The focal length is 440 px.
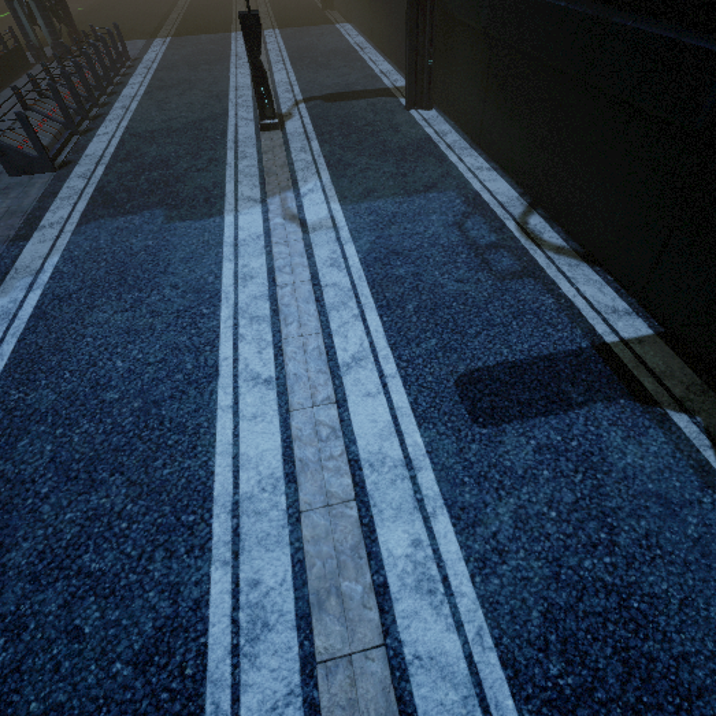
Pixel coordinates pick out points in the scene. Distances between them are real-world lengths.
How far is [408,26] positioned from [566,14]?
6092 millimetres

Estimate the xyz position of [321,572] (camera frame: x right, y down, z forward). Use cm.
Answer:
(-32, 190, 393)

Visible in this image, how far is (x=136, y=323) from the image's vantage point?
21.3 ft

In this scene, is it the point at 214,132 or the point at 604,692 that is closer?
the point at 604,692

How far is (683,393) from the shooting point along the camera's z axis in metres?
4.99

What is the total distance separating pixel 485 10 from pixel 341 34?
14.2 metres

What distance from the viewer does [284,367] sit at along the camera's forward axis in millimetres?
5734

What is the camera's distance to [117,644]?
3.71 m

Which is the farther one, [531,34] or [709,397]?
[531,34]

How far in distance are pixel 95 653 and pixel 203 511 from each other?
1.29m

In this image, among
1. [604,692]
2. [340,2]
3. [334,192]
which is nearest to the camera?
[604,692]

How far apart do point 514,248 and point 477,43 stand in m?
5.48

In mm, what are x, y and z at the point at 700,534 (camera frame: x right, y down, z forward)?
(3160, 1625, 3908)

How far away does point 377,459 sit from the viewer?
185 inches

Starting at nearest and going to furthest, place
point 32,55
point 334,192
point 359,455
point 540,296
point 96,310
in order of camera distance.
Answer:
1. point 359,455
2. point 540,296
3. point 96,310
4. point 334,192
5. point 32,55

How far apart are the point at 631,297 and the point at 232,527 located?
20.0 feet

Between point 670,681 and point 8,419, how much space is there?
705cm

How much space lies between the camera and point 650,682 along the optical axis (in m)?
3.23

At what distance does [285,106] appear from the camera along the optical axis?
13127 millimetres

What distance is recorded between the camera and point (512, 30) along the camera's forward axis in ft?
24.8

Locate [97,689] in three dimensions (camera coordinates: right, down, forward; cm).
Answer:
(-198, 254, 351)

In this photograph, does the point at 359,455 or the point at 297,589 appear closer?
the point at 297,589

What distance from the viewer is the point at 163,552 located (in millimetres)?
4196
